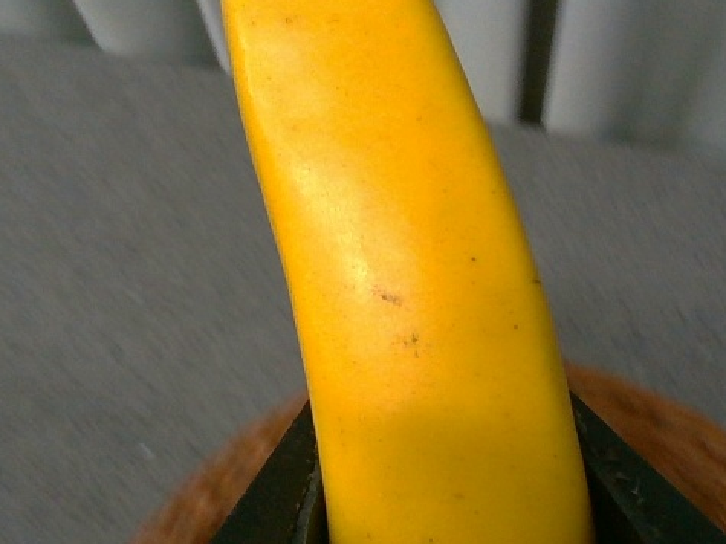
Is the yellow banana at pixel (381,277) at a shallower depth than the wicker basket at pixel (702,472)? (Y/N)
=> Y
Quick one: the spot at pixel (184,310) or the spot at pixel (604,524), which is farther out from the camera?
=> The spot at pixel (184,310) is further.
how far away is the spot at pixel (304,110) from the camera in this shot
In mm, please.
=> The depth is 79 millimetres.
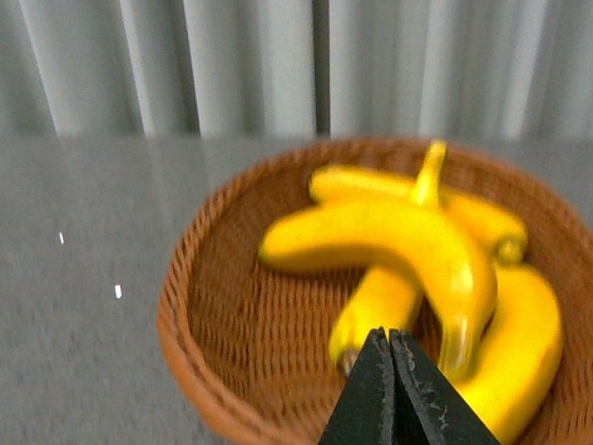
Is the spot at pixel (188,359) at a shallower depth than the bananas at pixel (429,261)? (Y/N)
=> Y
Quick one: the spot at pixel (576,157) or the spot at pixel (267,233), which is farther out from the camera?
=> The spot at pixel (576,157) is further.
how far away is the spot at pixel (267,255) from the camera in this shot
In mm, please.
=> The depth is 359 millimetres.
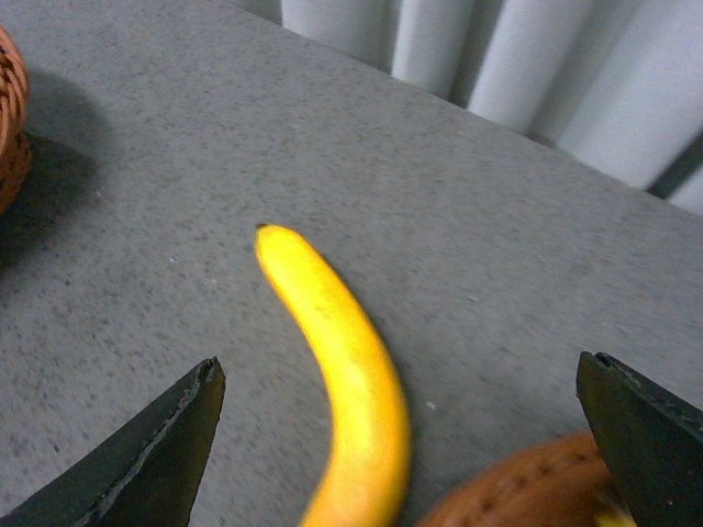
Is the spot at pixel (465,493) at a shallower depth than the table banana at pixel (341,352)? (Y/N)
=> Y
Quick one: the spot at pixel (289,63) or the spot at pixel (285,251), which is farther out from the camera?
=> The spot at pixel (289,63) is further.
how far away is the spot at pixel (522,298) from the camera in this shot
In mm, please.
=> The depth is 277 millimetres.
